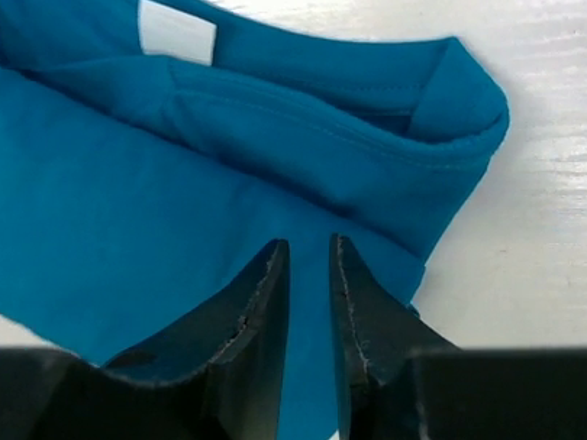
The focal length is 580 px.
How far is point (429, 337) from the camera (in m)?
0.083
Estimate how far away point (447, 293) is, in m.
0.197
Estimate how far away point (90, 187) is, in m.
0.180
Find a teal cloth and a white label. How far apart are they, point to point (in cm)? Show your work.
Teal cloth: at (83, 181), depth ≈ 18.0 cm
White label: at (170, 32), depth ≈ 18.4 cm
Difference in the image plane ≈ 5.5 cm
Depth difference = 18.4 - 18.0 = 0.4 cm
Distance = √(difference in the image plane² + depth difference²) = √(5.5² + 0.4²) = 5.5 cm
